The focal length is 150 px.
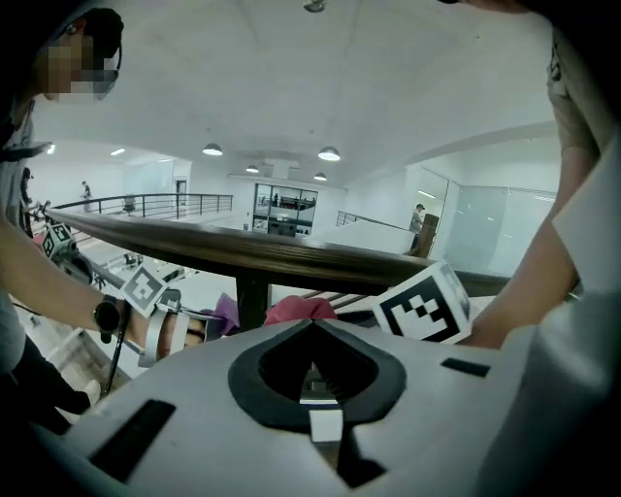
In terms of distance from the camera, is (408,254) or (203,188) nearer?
(408,254)

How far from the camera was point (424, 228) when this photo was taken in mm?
1782

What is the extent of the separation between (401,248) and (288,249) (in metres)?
2.140

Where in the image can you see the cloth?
(296, 312)

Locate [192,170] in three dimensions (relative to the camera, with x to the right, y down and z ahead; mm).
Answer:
(-4638, -3003, 4321)

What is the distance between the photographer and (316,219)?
817.5cm

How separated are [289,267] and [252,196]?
8694 millimetres

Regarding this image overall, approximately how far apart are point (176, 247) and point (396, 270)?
1.388 feet

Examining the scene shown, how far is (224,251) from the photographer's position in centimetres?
23.1

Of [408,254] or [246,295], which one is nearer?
[246,295]

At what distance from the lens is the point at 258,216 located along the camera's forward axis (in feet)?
27.355

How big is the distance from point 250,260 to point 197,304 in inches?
116.49

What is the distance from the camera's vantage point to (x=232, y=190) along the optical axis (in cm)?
743.2

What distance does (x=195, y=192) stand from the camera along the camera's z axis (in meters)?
4.891

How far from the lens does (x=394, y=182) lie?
120.26 inches

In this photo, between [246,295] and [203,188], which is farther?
[203,188]

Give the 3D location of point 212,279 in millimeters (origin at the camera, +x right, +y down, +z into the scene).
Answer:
(-1589, 487, 2045)

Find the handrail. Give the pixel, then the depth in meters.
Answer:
(271, 254), 0.234 meters

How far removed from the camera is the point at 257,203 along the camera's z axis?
8.112 meters
